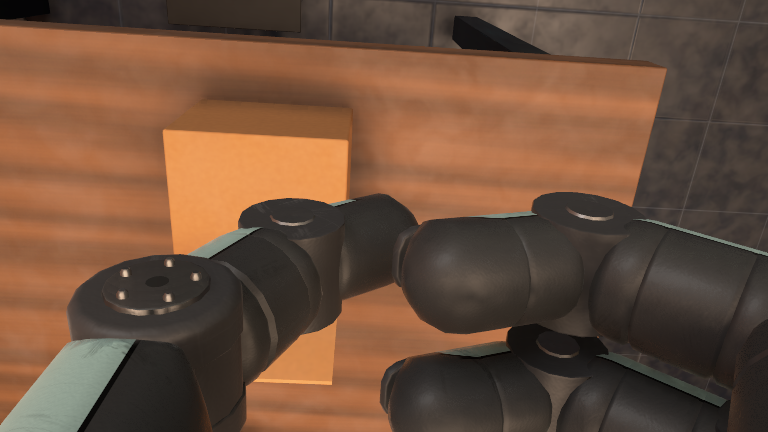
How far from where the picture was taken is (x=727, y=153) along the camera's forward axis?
1.36m

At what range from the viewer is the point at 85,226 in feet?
1.76

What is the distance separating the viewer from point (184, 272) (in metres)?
0.10

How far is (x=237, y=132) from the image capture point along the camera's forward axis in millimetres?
405

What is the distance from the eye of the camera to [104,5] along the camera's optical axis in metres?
1.21

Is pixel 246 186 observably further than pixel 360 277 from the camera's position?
Yes

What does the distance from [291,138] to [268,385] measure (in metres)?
0.32

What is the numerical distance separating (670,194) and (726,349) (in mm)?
1465

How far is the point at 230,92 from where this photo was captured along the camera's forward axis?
489 millimetres

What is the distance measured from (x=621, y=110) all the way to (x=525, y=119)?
0.08m

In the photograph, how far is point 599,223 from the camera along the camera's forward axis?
0.339 feet

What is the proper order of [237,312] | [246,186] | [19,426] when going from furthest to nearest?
1. [246,186]
2. [237,312]
3. [19,426]

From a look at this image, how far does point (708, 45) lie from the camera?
126.2cm

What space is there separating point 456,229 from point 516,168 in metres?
0.44

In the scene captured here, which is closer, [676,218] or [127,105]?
[127,105]

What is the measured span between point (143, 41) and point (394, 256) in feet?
1.45

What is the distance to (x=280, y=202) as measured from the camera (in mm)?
139

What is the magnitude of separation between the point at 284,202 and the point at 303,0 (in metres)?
1.17

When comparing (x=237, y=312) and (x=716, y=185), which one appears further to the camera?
(x=716, y=185)

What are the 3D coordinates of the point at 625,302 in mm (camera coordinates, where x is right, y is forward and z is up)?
(41, 97, -15)

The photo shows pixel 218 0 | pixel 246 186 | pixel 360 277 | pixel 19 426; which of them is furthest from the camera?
pixel 218 0

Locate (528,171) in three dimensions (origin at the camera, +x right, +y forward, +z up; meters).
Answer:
(0.131, 0.523, 0.040)

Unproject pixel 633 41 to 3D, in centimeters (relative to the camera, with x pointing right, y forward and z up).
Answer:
(54.4, 125.5, 38.1)
